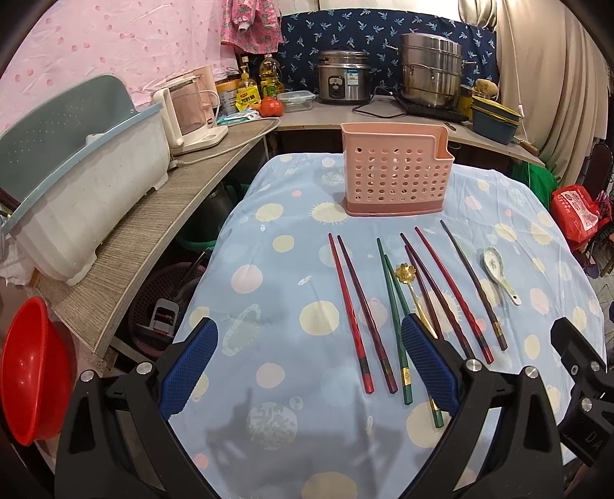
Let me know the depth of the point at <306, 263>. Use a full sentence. The distance between the lens and the point at <306, 263> is 33.0 centimeters.
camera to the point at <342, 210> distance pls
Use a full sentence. The range from the camera to the point at <342, 210> is 41.1 centimeters.
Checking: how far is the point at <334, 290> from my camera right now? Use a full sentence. The point at <334, 290> has a depth from the camera of 29.4 centimeters.
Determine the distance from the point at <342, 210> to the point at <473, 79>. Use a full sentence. The vector from the point at <342, 210> to the point at <473, 79> has a length of 116.5 centimeters.
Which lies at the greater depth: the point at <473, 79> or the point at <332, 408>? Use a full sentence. Of the pair the point at <473, 79> and the point at <332, 408>, the one farther out is the point at <473, 79>.
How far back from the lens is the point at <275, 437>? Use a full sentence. The scene depth at the point at <275, 437> is 17.0 centimeters.
